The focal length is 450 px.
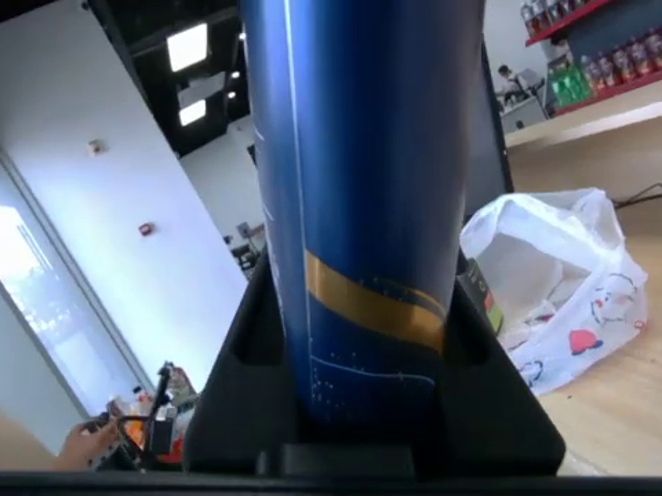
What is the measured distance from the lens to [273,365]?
0.08 metres

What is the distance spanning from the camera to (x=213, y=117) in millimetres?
4486

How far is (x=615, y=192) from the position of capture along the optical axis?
826 mm

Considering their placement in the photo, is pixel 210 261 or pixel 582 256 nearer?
pixel 582 256

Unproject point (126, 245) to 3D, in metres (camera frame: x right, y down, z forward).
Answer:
(-1.401, -0.012, 3.000)

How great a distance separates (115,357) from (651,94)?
3089mm

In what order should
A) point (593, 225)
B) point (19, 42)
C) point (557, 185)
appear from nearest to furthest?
point (593, 225)
point (557, 185)
point (19, 42)

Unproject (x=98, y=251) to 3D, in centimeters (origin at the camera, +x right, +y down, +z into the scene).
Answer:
(-157.3, 2.5, 296.0)

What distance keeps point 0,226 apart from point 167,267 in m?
1.00

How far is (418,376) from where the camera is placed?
0.230 ft

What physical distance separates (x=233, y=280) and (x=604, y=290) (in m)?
2.89

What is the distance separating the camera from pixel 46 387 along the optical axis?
1.94 m

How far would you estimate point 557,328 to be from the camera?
483 millimetres

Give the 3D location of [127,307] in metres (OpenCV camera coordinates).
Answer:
(-1.401, 0.413, 3.020)

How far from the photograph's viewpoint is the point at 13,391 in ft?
6.03

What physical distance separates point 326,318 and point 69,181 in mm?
3350

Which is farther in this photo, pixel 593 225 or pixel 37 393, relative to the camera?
pixel 37 393

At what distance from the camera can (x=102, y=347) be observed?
9.278ft

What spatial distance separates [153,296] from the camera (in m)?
3.06

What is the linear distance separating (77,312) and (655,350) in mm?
3064

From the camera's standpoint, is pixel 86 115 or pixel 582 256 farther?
pixel 86 115

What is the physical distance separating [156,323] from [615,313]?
304.6 centimetres

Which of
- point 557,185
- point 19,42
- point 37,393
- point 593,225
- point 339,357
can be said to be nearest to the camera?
point 339,357
